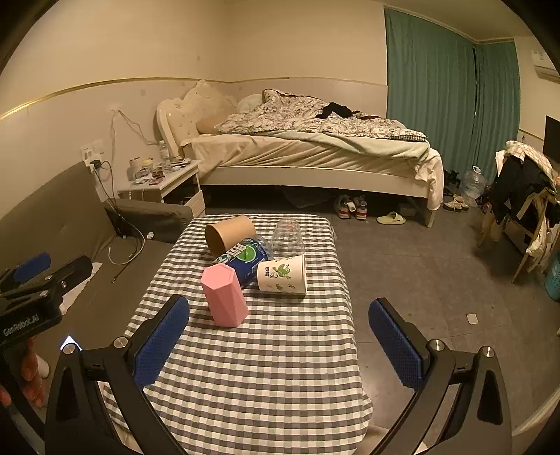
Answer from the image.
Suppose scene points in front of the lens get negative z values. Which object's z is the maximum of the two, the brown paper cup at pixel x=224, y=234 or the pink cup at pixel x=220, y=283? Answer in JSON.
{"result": "the pink cup"}
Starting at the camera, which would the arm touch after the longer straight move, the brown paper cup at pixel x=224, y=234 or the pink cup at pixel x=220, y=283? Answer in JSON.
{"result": "the brown paper cup"}
